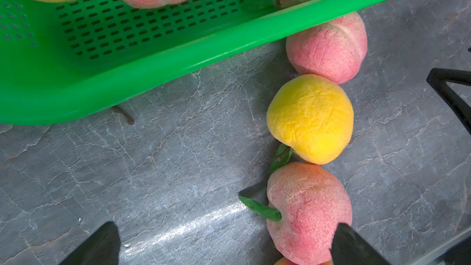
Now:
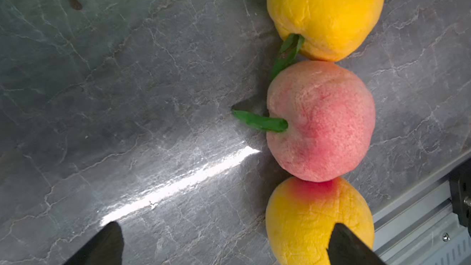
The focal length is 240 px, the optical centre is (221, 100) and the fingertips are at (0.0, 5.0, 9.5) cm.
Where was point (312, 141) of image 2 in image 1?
[298, 236]
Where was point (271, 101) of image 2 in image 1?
[269, 193]
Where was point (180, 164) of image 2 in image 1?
[196, 239]
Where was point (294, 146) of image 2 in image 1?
[285, 236]
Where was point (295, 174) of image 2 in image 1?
[287, 257]
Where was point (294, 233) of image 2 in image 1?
out of view
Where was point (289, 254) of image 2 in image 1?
out of view
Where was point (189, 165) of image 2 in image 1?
[203, 240]
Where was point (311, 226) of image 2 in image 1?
out of view
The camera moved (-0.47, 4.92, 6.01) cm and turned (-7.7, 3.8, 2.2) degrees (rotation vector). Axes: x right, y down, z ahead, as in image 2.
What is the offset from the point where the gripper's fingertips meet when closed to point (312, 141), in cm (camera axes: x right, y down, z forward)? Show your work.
Same point in image 1: (298, 236)
Lens distortion: small, but non-square pixels can throw off triangulation
Depth by eye ≈ 15.0 cm
Right of the camera ≈ 5.7 cm
Down from the camera ≈ 2.4 cm
Offset = (right, down, depth) - fingertips = (5.7, 2.4, 15.0) - (0.0, 5.0, 9.5) = (5.7, -2.6, 5.5) cm
Between the fingers? no
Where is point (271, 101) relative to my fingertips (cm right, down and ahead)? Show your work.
Same point in image 1: (269, 193)
Lens distortion: small, but non-square pixels can throw off triangulation
Depth by eye ≈ 17.8 cm
Right of the camera = (x - centre x) × depth / focal length = (271 - 221) × 17.8 / 240 = 3.7 cm
Down from the camera = (y - centre y) × depth / focal length = (101 - 100) × 17.8 / 240 = 0.1 cm
Offset = (right, down, depth) - fingertips = (3.7, 0.1, 17.8) - (0.0, 5.0, 9.5) = (3.7, -4.9, 8.3) cm
Between the fingers? no
